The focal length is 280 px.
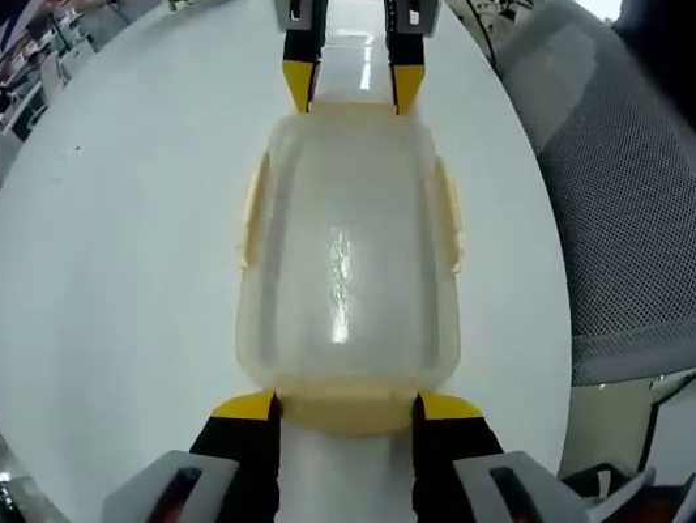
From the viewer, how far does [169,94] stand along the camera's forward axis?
0.259m

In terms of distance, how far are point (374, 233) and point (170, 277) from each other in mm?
149

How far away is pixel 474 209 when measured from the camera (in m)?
0.189

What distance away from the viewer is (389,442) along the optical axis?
13.6cm

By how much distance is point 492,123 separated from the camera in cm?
22.6

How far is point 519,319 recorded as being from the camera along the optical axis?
6.28 inches

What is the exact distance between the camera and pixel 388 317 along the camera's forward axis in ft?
0.440

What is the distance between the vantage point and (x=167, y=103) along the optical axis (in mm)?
251

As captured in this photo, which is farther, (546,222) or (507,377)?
(546,222)

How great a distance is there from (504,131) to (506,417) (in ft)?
0.831

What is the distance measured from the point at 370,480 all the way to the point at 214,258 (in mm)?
177

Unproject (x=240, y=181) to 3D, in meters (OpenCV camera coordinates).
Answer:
(-0.084, -0.063, 0.200)

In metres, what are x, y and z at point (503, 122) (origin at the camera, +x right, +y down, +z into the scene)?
(0.159, -0.145, 0.228)

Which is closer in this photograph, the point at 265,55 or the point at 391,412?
the point at 391,412

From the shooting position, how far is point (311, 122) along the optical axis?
0.589ft

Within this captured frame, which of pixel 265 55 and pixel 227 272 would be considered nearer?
pixel 227 272

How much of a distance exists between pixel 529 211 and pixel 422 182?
0.106 meters

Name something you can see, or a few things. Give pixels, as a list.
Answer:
- clear plastic container (348, 262)
- white table (119, 209)
- grey mesh chair (641, 209)
